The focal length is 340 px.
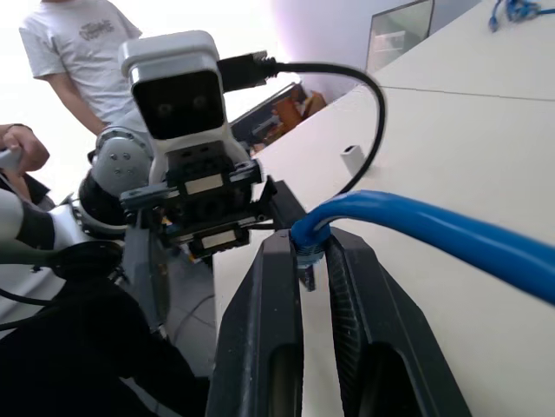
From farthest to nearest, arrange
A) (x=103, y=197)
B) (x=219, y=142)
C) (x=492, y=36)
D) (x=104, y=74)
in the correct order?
(x=104, y=74)
(x=492, y=36)
(x=103, y=197)
(x=219, y=142)

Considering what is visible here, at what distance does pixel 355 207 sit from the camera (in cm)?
6.7

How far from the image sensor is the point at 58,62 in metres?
1.026

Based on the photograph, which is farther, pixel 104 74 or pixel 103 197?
pixel 104 74

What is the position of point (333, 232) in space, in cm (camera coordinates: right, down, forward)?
(1.6, 0.6, 9.3)

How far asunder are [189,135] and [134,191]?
4.0 cm

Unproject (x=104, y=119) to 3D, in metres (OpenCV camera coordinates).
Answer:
(-0.539, -0.293, 1.081)

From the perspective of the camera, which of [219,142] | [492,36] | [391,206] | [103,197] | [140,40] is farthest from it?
[492,36]

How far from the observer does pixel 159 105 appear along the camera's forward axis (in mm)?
158

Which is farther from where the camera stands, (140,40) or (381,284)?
(140,40)

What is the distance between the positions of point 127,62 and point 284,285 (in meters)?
0.127

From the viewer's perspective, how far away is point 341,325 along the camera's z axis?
0.070 meters

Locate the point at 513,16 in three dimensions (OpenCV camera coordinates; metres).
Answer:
(0.360, -0.294, 0.508)

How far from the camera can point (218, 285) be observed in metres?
0.368

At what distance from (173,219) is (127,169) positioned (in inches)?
4.29

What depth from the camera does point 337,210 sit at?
72 millimetres

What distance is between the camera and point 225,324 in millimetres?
66

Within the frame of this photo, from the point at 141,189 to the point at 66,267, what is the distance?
192 millimetres

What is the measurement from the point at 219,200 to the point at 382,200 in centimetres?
13.1

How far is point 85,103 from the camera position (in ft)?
3.520

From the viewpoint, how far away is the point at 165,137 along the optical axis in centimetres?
17.6

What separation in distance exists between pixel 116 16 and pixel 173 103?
116.9 centimetres
